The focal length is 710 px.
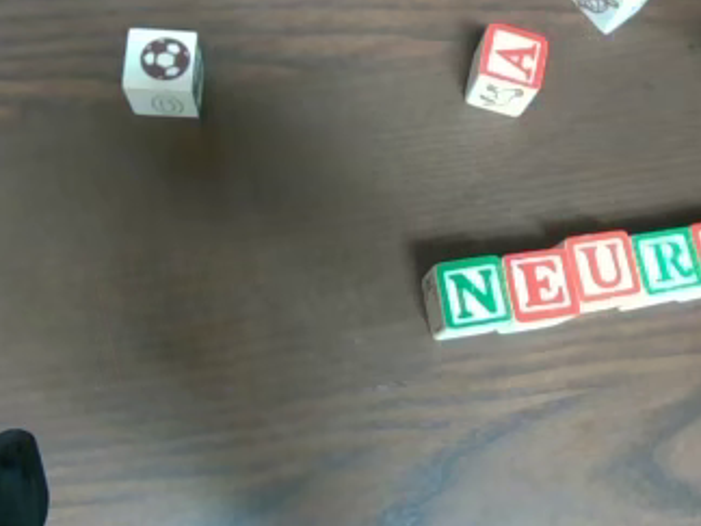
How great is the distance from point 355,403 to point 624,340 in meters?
0.129

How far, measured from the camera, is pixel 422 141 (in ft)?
1.123

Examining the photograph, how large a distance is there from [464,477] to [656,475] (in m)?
0.088

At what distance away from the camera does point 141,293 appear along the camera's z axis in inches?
12.37

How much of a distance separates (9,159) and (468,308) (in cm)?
21.7

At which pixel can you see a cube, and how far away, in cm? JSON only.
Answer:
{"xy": [505, 66], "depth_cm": 32.2}

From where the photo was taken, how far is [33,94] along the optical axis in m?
0.332

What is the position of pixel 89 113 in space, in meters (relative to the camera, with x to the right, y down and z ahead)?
(-0.123, -0.071, 0.332)

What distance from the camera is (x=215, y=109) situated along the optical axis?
0.338 meters

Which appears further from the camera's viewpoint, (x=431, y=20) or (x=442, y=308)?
(x=431, y=20)

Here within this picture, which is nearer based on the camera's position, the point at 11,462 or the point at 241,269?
the point at 11,462

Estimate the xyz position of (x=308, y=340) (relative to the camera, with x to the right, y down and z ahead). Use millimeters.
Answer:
(-18, 34, 315)

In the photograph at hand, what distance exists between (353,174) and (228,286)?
0.079 m

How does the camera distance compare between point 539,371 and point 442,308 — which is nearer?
point 442,308

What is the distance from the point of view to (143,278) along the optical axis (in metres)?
0.316

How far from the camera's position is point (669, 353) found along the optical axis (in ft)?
1.074

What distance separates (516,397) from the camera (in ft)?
1.040

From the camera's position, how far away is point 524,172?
343 millimetres
